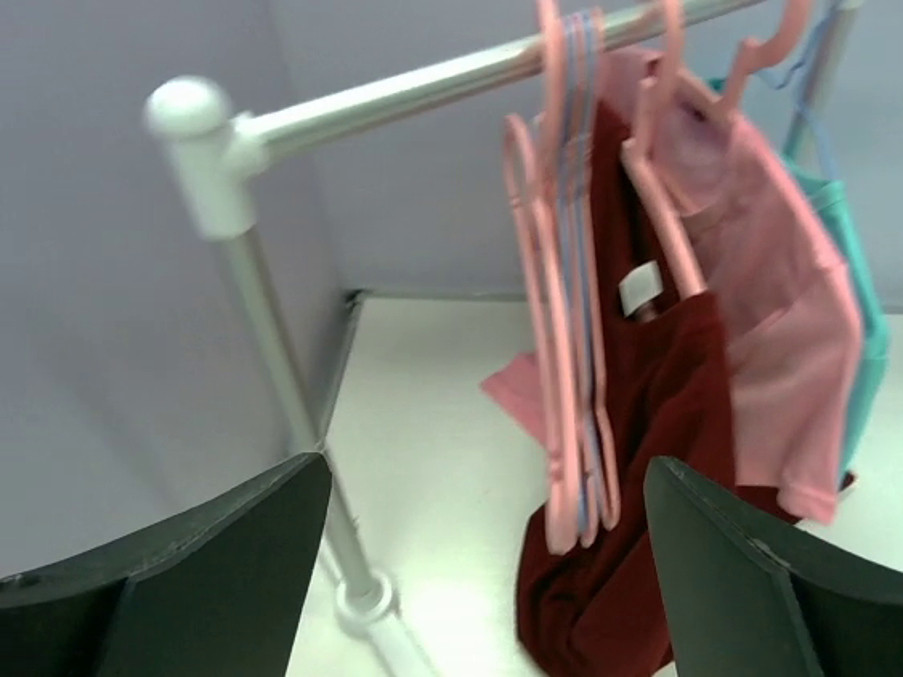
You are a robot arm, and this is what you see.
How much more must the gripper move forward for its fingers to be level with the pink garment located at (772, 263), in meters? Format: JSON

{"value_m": 0.292}

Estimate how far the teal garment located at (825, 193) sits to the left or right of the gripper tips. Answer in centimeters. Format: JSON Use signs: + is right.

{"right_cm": 24.5}

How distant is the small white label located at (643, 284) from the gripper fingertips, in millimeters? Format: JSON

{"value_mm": 309}

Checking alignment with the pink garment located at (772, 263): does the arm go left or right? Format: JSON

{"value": "right"}

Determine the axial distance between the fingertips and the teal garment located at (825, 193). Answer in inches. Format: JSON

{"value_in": 13.2}

